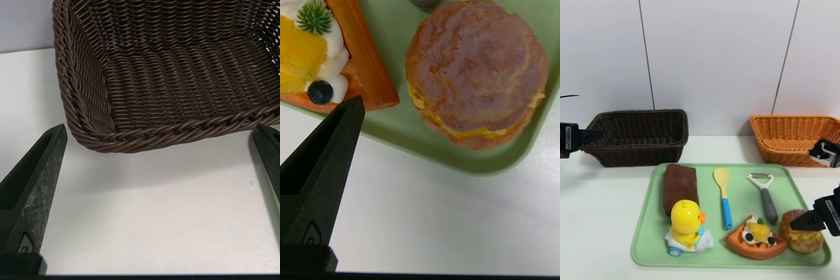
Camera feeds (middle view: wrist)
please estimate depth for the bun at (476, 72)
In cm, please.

Roughly 12.8 centimetres from the viewpoint.

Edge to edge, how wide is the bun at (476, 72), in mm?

It's about 69 millimetres across.

